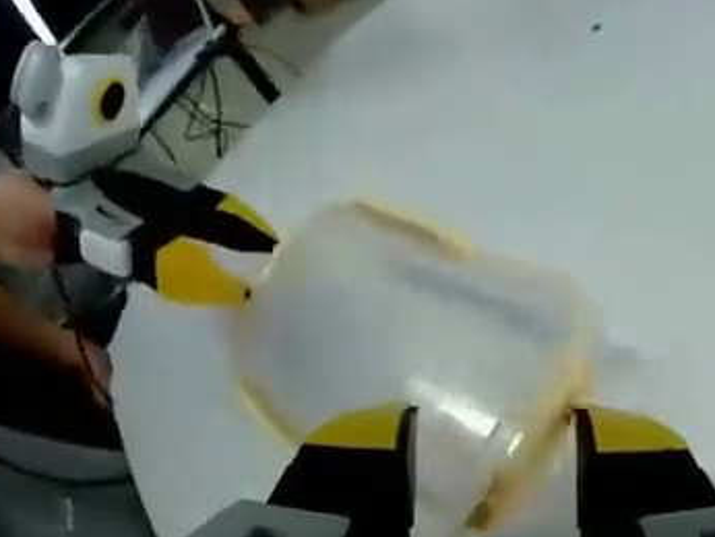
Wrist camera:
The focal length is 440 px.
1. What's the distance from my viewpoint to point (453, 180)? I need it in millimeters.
301
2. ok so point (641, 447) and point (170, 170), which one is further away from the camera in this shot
point (170, 170)
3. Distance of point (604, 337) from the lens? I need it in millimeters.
178
